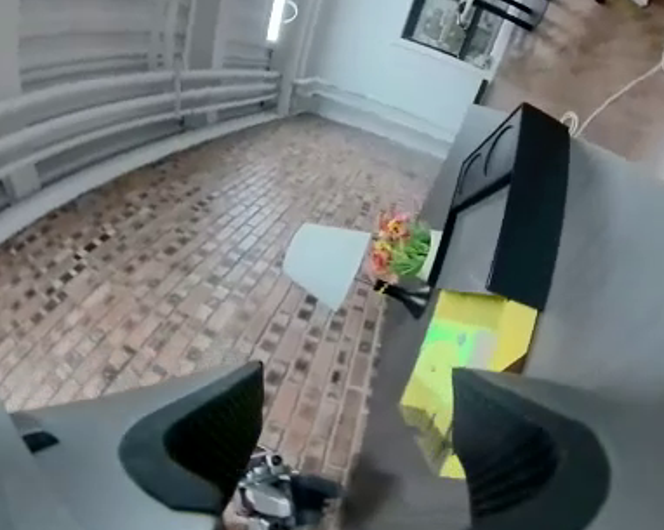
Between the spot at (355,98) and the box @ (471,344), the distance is 362.3 cm.
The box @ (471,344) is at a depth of 25.8 cm.
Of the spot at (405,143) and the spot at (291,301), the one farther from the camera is the spot at (405,143).
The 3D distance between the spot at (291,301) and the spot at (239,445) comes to 91.8 cm.
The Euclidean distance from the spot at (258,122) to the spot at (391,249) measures 267.8 cm.
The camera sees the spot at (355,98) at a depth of 305.7 cm.
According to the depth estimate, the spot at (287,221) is 134.7 cm from the camera.
